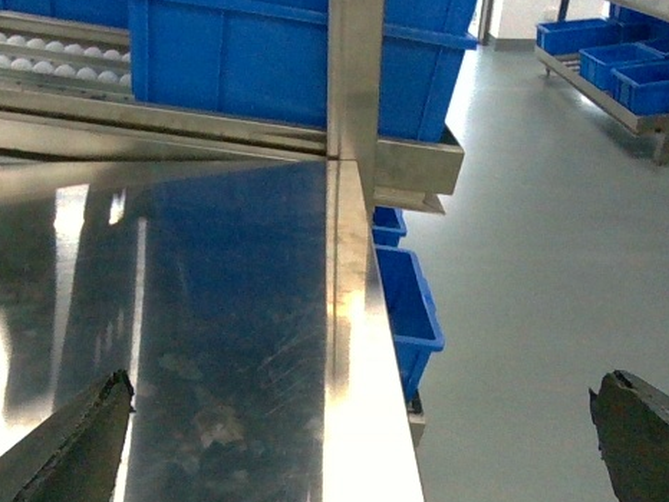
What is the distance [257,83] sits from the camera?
2.655ft

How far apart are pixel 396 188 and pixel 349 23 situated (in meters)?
0.258

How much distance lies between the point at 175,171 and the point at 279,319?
1.146 feet

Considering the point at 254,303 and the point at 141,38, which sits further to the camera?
the point at 141,38

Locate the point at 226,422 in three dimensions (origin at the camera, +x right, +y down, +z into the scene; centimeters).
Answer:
(-7.0, 11.1, 36.4)

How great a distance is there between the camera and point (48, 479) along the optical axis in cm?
7.5

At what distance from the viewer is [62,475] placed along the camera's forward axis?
3.07 inches

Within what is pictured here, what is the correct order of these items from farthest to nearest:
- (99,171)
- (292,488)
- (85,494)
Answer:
(99,171), (292,488), (85,494)

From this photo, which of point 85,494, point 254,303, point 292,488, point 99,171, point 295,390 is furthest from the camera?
point 99,171

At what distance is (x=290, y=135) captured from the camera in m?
0.802

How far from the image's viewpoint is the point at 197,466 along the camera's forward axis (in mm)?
332

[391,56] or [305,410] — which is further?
[391,56]

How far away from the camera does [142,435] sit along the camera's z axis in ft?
1.153

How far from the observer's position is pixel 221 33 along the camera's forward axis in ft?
2.541

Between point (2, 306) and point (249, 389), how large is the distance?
9.27 inches

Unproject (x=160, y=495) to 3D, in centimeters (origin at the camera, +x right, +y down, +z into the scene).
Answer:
(-9.8, 13.8, 31.4)

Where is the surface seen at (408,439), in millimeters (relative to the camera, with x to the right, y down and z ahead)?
(46, 118, 359)

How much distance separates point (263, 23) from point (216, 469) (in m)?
0.615

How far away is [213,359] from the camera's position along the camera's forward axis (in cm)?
41.8

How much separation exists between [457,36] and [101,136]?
49.4cm

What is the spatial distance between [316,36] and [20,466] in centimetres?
76.5

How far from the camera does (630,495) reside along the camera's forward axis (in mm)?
95

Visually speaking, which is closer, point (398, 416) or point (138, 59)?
point (398, 416)
